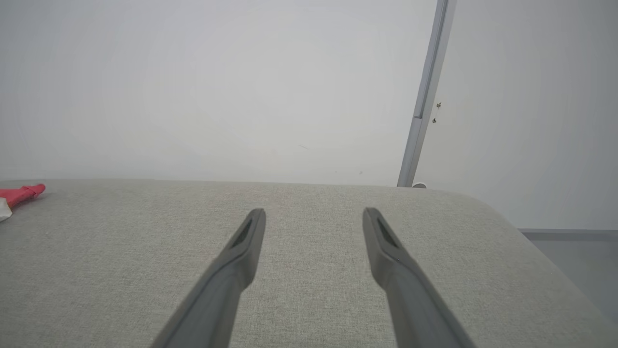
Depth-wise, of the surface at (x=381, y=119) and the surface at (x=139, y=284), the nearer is the surface at (x=139, y=284).
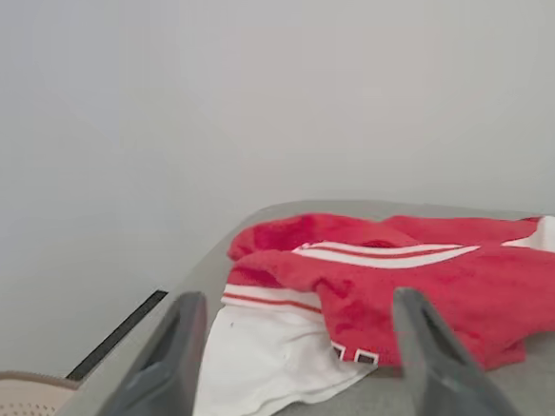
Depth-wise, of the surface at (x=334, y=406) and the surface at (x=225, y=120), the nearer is the surface at (x=334, y=406).
